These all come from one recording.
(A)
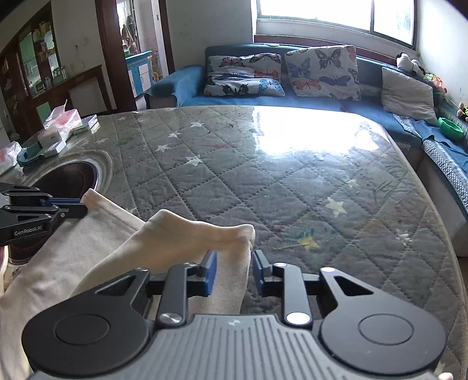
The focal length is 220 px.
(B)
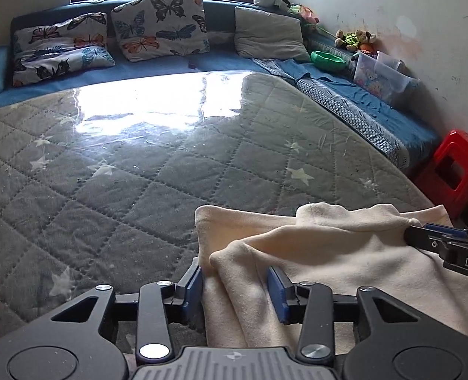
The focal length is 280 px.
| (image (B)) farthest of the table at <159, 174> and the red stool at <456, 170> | The red stool |
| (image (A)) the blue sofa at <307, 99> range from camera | 1357 mm |
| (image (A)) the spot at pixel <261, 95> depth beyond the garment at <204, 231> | 1216 mm |
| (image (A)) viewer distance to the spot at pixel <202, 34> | 1441 mm |
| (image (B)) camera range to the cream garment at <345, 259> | 183 mm |
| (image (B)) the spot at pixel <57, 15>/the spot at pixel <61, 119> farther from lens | The spot at pixel <57, 15> |
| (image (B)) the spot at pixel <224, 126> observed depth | 325 mm |
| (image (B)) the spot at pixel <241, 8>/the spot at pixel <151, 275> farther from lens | The spot at pixel <241, 8> |
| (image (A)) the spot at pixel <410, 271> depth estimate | 154 mm |
